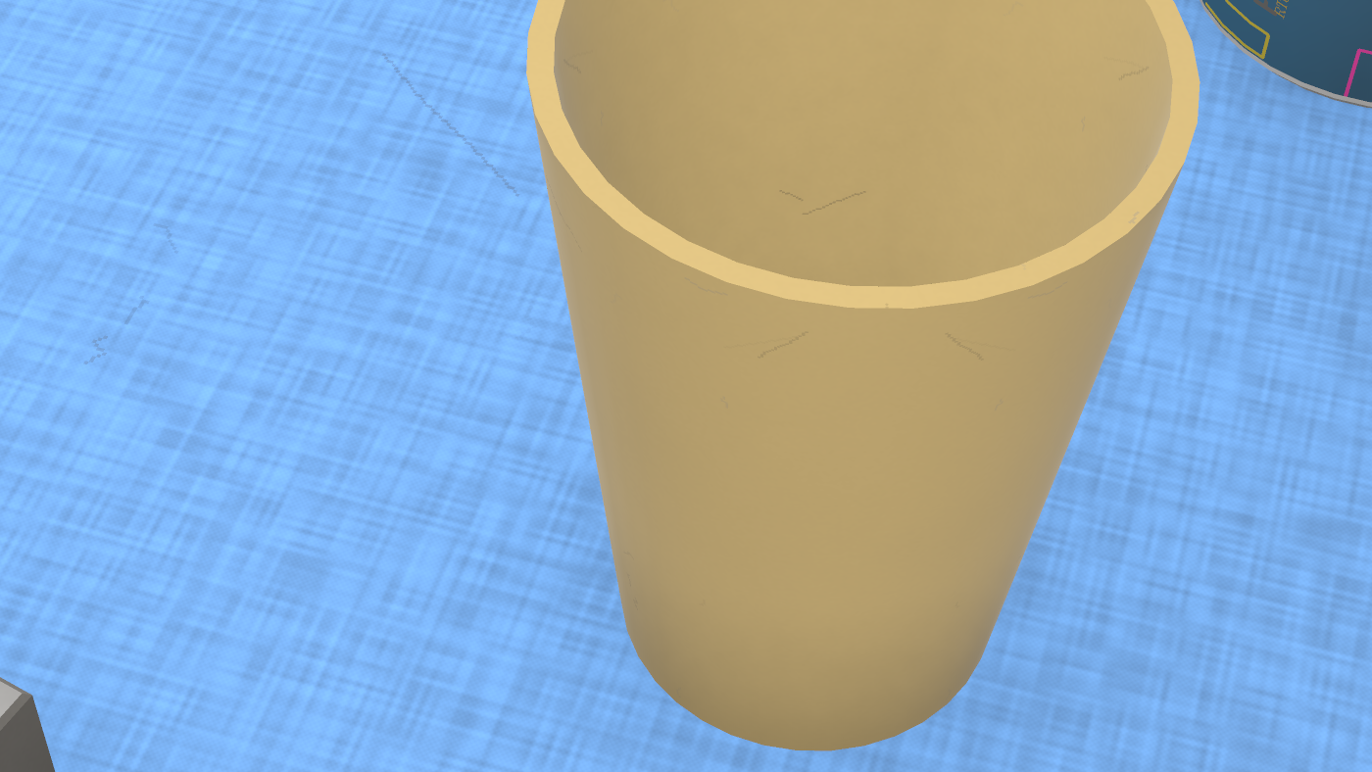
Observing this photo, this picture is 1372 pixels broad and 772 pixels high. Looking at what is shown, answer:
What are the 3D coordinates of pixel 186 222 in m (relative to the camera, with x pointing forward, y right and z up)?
(0.413, -0.078, 0.026)

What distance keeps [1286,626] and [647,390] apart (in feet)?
0.388

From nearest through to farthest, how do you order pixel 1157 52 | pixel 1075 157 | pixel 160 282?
1. pixel 1157 52
2. pixel 1075 157
3. pixel 160 282

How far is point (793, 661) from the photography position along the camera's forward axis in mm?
333

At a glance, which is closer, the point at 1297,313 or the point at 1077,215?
the point at 1077,215

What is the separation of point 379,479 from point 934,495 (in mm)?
108

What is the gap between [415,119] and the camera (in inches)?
16.90

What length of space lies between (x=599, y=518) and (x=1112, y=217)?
4.77 inches

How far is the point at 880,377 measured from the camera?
279mm

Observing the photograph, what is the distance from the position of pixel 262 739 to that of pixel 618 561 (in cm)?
5.4

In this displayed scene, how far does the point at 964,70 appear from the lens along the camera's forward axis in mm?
330

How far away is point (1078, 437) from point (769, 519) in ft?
0.319

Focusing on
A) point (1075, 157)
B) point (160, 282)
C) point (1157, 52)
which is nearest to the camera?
point (1157, 52)

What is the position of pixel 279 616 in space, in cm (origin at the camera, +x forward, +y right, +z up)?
(36.6, -5.6, -3.2)

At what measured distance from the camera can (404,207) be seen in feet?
1.367

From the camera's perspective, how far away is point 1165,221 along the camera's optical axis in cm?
41.9

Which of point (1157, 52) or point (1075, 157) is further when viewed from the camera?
point (1075, 157)

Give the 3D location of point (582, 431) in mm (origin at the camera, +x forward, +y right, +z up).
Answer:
(388, -15, -7)

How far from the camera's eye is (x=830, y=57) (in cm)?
33.4

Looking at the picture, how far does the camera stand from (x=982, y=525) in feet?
1.031

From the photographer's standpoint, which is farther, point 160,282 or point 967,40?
point 160,282

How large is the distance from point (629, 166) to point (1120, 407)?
0.102m

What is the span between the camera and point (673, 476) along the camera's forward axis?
0.309 m
